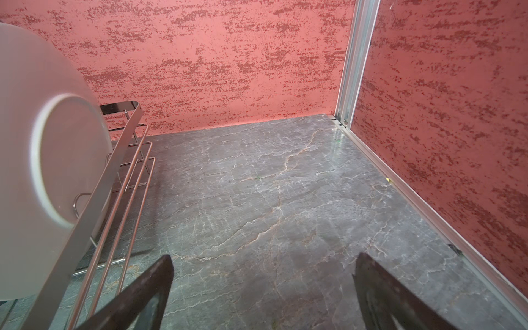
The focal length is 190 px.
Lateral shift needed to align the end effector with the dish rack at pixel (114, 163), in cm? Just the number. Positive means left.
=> 14.7
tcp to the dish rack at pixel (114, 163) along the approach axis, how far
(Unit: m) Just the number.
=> 0.107
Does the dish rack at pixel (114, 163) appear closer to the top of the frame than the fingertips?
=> yes
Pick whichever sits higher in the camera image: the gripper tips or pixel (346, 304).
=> the gripper tips
